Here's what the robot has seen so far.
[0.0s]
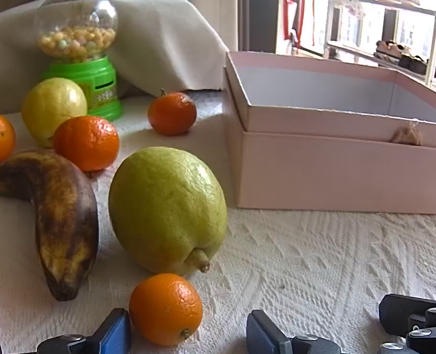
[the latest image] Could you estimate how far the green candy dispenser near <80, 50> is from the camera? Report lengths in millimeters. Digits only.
351
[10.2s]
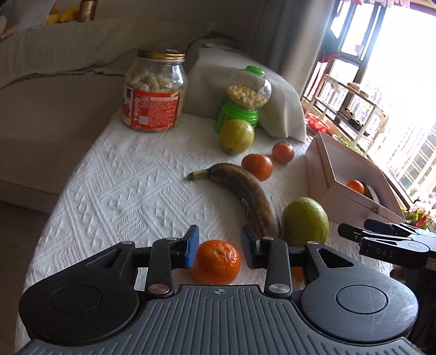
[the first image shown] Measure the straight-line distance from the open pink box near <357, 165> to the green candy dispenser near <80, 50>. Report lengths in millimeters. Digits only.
273
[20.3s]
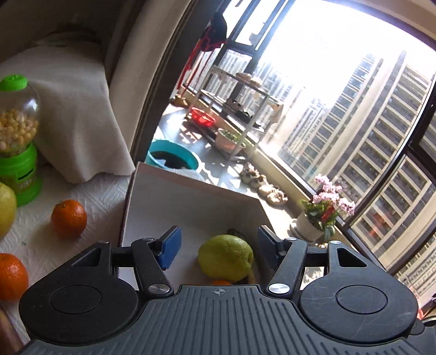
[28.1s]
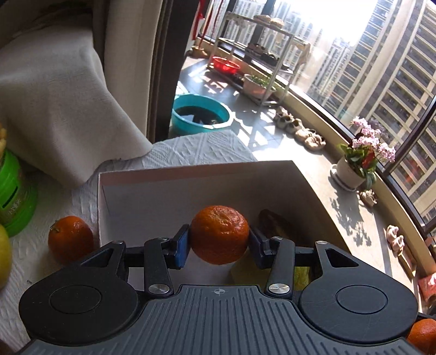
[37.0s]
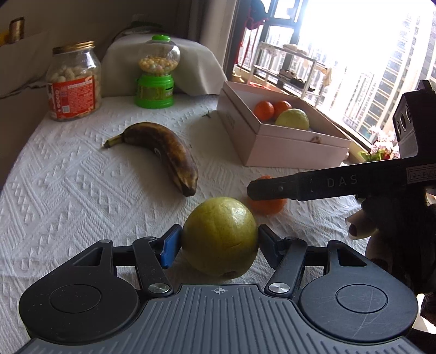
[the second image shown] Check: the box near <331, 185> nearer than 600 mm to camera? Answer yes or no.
yes
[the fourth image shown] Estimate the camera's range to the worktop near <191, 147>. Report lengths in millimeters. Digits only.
282
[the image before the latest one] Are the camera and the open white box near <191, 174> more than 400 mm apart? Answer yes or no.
no
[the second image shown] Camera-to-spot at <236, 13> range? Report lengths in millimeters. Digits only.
900
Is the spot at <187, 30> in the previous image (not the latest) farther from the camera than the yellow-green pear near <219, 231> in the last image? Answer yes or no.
yes
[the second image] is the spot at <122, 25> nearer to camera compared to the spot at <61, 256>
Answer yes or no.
no
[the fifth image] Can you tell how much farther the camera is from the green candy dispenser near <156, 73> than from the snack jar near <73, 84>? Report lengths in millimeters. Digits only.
90
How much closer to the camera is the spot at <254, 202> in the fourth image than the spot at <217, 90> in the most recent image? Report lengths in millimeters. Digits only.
216
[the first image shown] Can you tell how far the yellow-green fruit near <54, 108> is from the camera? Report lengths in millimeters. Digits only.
307
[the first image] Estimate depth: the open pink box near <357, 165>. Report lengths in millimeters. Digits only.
237
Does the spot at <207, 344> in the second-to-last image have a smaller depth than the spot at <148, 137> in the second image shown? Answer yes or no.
yes
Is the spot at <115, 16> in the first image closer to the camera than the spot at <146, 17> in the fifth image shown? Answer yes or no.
yes
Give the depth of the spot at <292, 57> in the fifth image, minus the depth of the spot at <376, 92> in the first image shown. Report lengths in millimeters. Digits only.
1815
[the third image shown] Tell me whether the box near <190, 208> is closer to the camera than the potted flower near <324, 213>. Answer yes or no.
yes
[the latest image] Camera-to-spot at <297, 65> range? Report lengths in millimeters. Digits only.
2152
